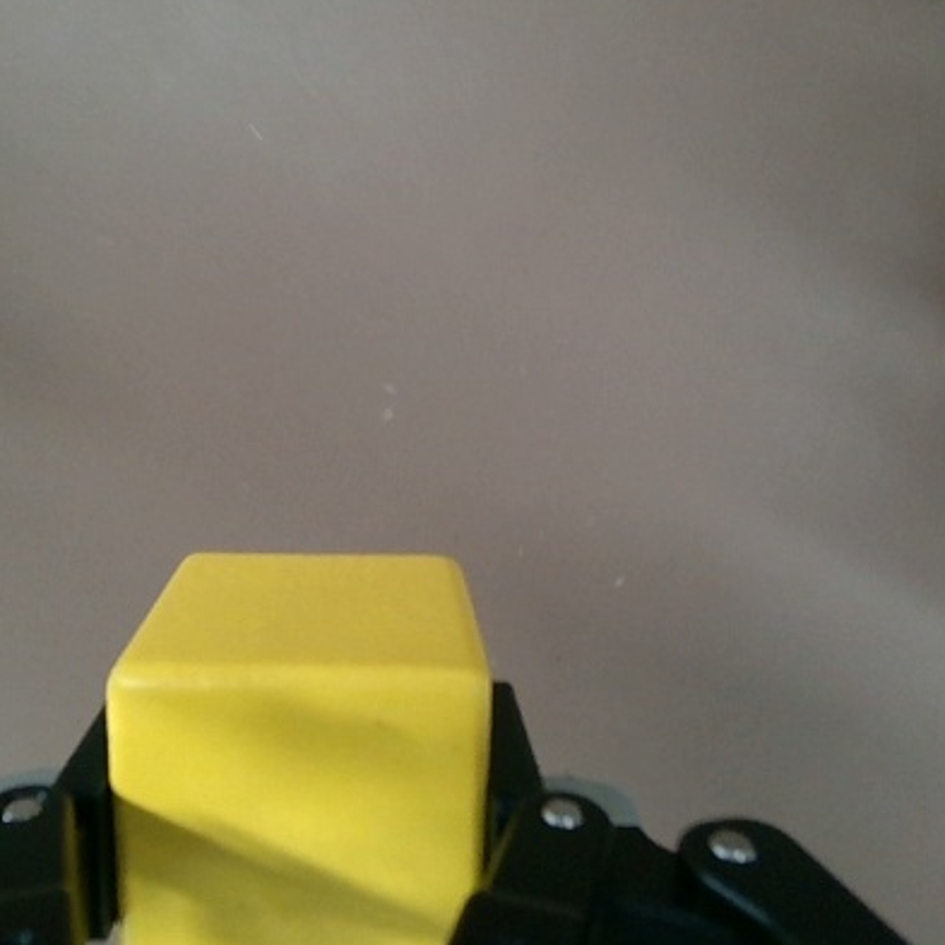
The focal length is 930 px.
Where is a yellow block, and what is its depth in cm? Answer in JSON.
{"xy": [299, 700], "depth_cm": 12.3}
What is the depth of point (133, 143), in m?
0.48
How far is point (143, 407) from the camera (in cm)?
49.6
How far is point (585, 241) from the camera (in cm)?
46.2
